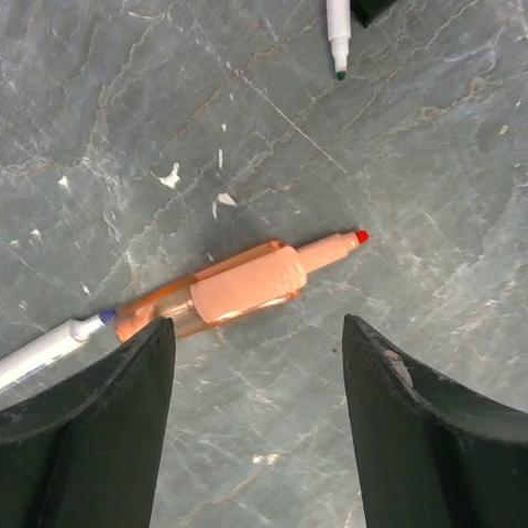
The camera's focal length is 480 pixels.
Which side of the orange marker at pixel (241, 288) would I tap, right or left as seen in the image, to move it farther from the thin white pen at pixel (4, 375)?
Left.

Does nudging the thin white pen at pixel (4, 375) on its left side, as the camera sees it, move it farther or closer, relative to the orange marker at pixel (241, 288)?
Closer.

